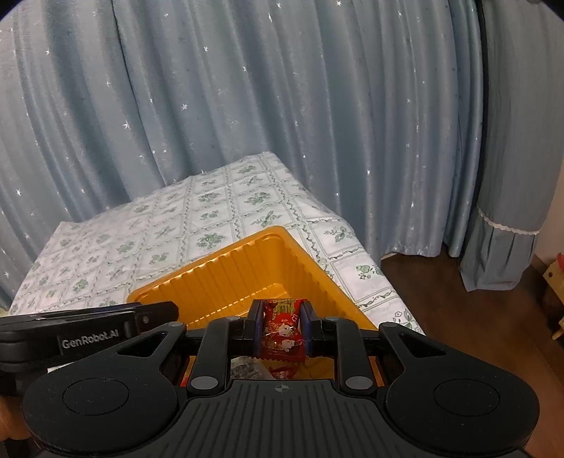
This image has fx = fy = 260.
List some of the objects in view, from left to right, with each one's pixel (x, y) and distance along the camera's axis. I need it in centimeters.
yellow plastic bin: [268, 263], 33.0 cm
blue curtain: [375, 106], 78.0 cm

